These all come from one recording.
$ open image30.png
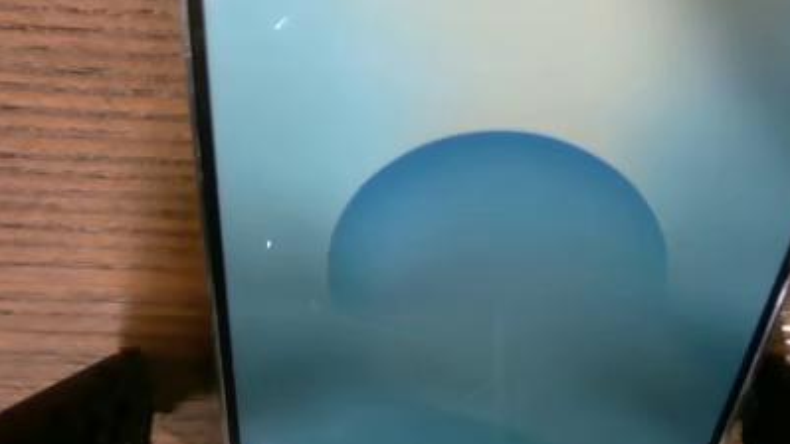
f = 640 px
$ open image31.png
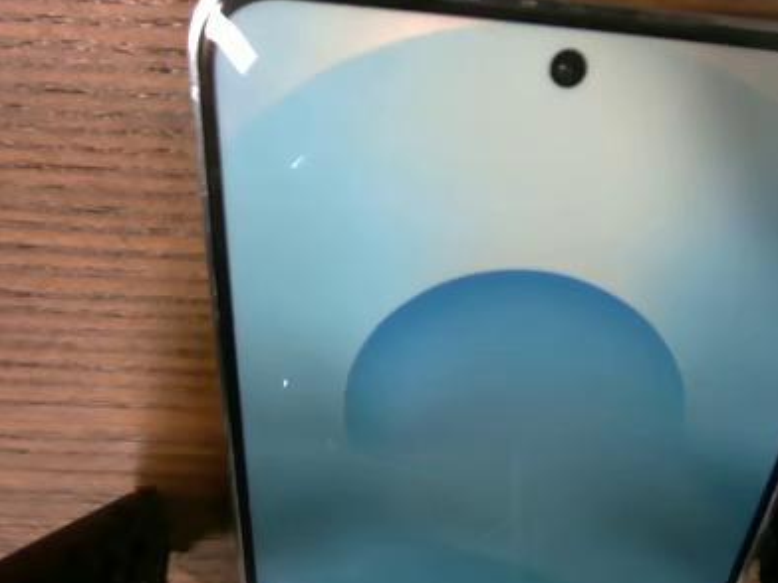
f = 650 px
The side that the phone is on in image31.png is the right.
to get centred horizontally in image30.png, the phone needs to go left.
